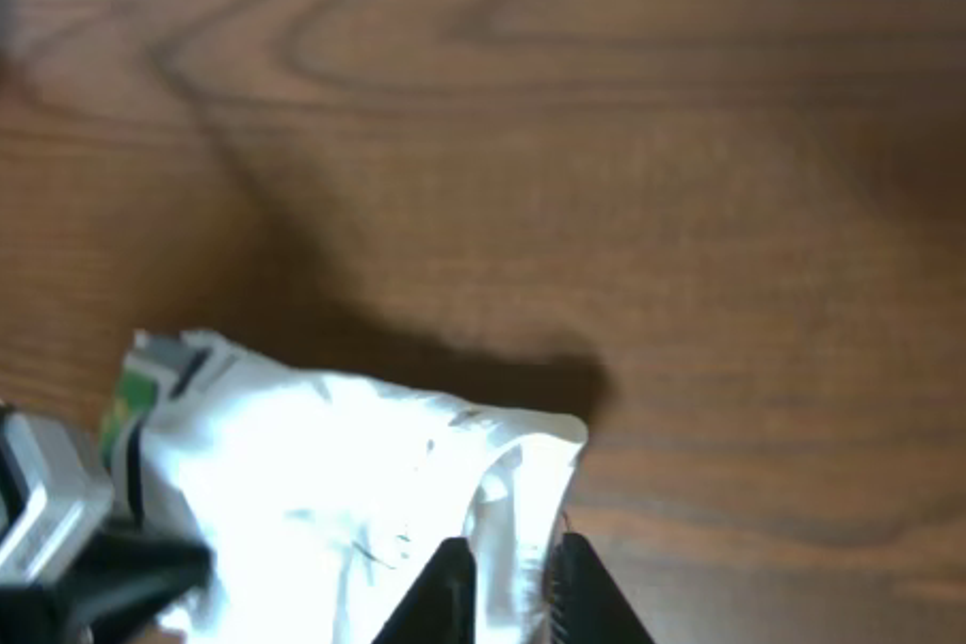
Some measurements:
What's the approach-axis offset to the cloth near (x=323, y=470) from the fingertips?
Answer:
0.166m forward.
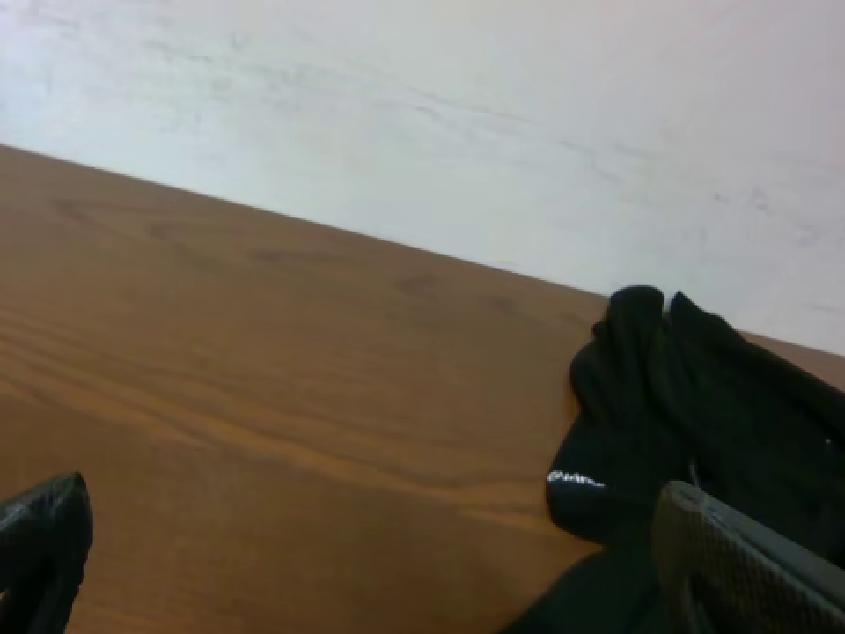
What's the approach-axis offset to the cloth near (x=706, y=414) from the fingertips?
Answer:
0.292m forward.
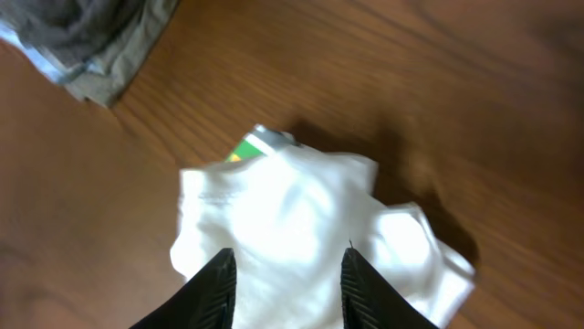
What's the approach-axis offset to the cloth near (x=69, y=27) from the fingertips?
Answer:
0.246m forward.
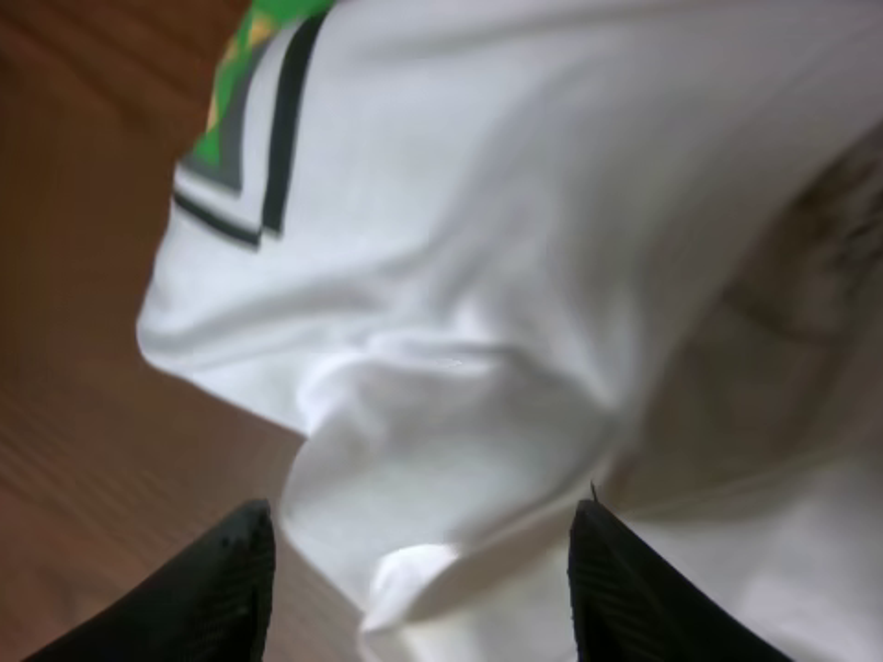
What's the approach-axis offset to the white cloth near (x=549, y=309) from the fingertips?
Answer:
0.069m forward.
